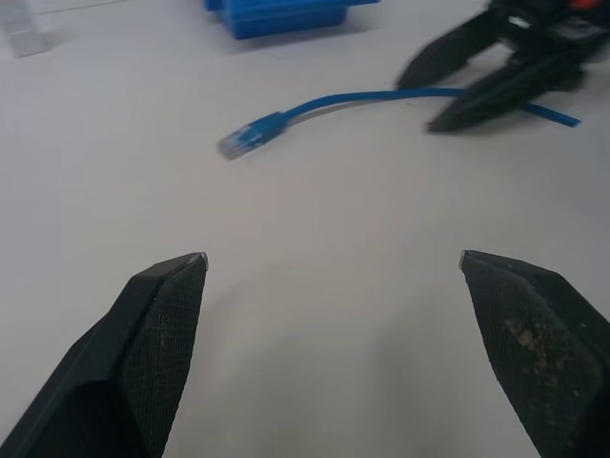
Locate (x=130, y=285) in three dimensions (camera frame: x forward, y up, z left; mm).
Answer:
(74, -11, 35)

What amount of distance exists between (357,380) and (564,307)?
6.4 centimetres

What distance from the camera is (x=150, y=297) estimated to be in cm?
7.0

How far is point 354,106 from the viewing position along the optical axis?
23.2 centimetres

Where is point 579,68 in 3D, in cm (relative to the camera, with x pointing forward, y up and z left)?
(21.1, 9.2, -15.6)

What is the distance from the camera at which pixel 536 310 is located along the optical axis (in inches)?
2.73

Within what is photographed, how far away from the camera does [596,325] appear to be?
6.2cm

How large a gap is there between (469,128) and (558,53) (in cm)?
5.7

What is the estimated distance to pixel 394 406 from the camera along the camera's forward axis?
0.105 m

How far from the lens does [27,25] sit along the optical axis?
231mm

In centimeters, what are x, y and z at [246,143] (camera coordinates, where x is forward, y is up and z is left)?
(20.0, 4.6, 3.1)

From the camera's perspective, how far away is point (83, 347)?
0.061 metres

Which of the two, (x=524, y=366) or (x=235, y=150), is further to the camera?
(x=235, y=150)

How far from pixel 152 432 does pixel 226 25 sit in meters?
0.280

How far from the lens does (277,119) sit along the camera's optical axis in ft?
0.681

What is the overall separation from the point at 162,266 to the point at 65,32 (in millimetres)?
261

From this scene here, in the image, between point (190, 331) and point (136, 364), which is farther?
point (190, 331)

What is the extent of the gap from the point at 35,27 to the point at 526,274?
0.299 meters

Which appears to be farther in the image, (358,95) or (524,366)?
(358,95)

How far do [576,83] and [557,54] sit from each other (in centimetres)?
3.2

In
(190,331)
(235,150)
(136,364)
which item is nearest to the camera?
(136,364)

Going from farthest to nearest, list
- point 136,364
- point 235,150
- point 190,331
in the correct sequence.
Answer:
point 235,150
point 190,331
point 136,364

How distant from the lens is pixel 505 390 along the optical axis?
3.14 inches
